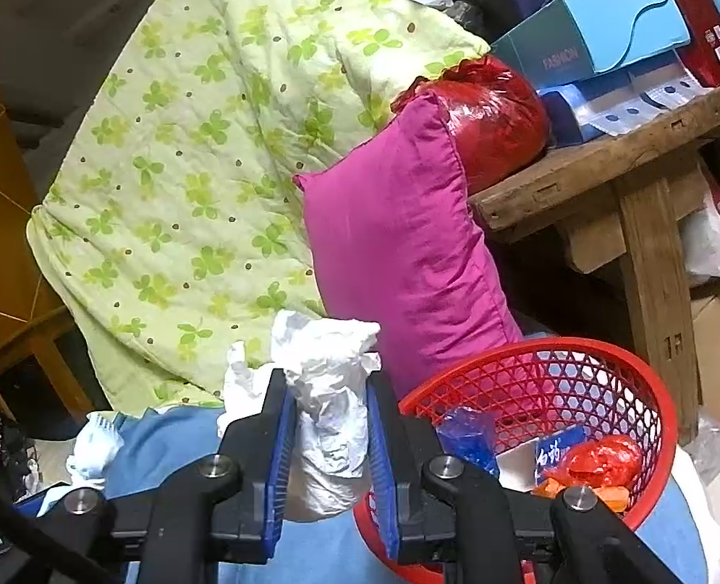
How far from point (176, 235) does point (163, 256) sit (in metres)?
0.076

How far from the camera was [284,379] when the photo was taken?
12.1 cm

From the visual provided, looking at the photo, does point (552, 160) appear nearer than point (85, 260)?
Yes

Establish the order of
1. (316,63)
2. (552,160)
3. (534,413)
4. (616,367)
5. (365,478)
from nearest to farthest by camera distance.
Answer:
(365,478) → (616,367) → (534,413) → (552,160) → (316,63)

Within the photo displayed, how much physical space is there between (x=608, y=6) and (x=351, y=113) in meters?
0.498

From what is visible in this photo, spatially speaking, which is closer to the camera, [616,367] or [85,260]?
[616,367]

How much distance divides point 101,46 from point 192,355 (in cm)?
324.9

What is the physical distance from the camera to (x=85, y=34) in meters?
2.562

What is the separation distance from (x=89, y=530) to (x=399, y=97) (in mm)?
652

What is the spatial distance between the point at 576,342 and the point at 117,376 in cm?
135.9

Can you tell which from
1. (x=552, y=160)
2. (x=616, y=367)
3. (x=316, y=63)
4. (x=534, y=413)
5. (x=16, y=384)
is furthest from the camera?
(x=16, y=384)

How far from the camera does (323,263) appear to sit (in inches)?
24.49

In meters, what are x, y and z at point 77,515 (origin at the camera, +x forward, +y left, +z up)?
(0.063, 0.051, -0.043)

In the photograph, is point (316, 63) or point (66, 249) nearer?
point (316, 63)

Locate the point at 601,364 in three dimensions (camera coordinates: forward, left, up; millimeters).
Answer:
(325, -200, -62)

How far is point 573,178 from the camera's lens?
450 mm

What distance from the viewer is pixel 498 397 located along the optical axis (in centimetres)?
40.7

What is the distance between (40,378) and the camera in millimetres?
1120

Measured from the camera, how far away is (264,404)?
11.0cm

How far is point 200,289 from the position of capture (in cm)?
121.7

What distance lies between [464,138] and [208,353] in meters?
0.896

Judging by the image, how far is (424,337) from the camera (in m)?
0.463

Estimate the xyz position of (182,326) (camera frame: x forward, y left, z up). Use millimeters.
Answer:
(1171, 492, -101)
